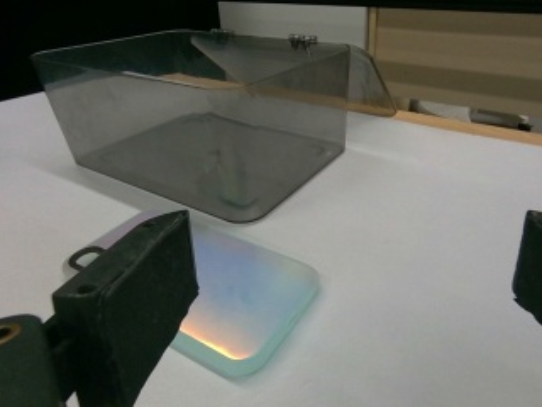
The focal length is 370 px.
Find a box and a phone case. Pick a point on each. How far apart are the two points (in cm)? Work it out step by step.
Box: pixel (199, 119), depth ~ 23.0 cm
Phone case: pixel (246, 294), depth ~ 20.9 cm
Difference in the image plane ~ 11.0 cm
Depth difference = 23.0 - 20.9 = 2.1 cm
Distance = sqrt(difference in the image plane**2 + depth difference**2) = sqrt(11.0**2 + 2.1**2) = 11.2 cm
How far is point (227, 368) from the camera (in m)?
0.17
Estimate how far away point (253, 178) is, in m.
0.25
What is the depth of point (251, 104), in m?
0.22
